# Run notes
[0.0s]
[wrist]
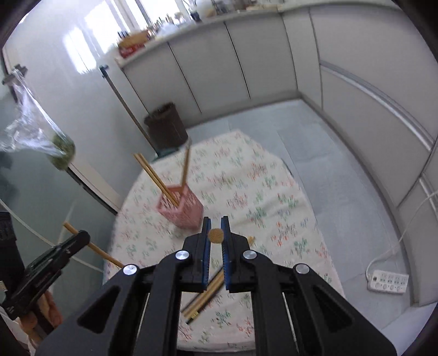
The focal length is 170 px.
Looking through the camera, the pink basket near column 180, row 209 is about 35.8 centimetres away.
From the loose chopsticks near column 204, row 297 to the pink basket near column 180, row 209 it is 20.4 centimetres.
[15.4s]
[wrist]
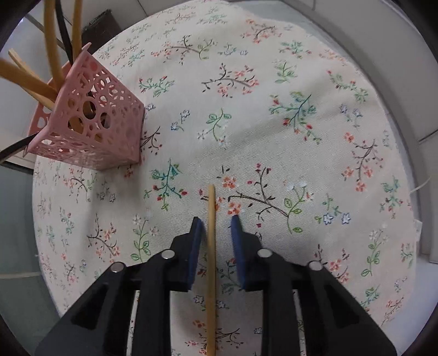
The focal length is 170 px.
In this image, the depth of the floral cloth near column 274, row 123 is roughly 12.9 centimetres.
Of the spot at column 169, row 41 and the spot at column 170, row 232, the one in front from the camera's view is the spot at column 170, row 232.
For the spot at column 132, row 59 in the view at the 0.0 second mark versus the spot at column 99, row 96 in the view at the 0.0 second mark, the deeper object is the spot at column 132, row 59 in the view at the 0.0 second mark.
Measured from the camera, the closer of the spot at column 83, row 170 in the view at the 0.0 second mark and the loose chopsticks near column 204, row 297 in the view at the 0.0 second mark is the loose chopsticks near column 204, row 297 in the view at the 0.0 second mark.
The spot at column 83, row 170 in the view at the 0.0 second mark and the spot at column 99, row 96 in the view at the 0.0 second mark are 54.5 centimetres apart.
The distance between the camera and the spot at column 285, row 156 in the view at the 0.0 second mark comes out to 83.6 centimetres.
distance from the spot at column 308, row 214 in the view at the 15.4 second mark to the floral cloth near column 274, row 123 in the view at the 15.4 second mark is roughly 7.8 centimetres
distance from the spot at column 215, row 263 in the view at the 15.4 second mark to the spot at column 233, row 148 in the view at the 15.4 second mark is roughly 9.2 centimetres
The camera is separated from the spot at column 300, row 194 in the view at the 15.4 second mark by 11.8 centimetres.
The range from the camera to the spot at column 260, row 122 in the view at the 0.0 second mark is 110.9 centimetres.
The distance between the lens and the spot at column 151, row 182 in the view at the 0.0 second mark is 61.4 centimetres.
